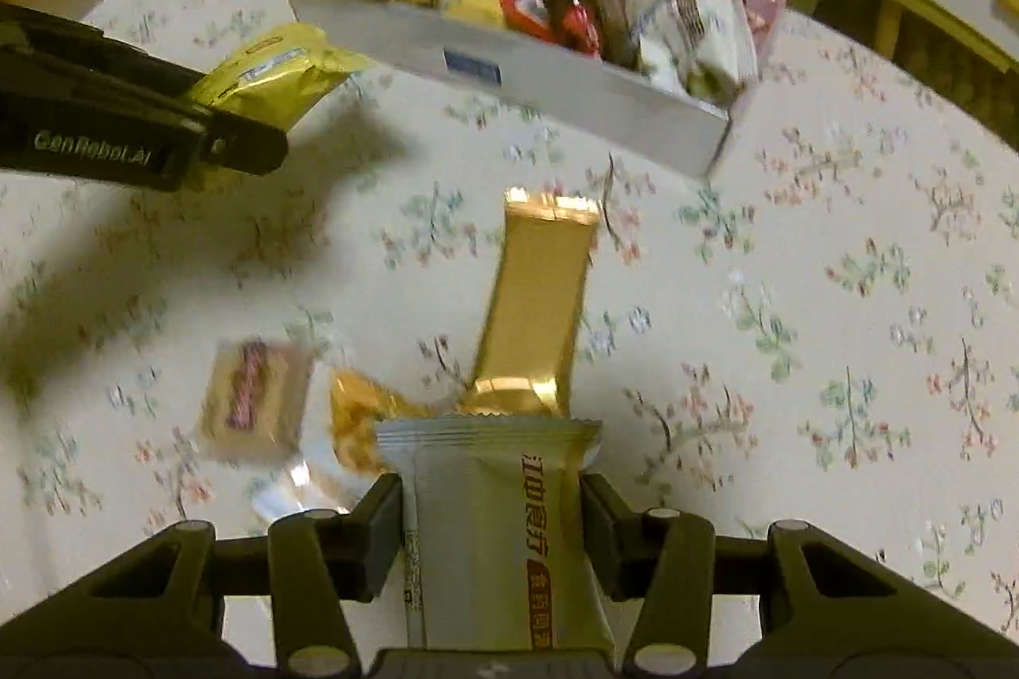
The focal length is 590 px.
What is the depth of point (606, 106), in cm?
24.5
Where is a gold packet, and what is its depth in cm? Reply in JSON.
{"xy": [524, 364], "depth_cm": 21.6}
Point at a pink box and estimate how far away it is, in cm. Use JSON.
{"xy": [611, 101], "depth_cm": 24.1}
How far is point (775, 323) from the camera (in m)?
0.228
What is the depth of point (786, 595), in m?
0.067
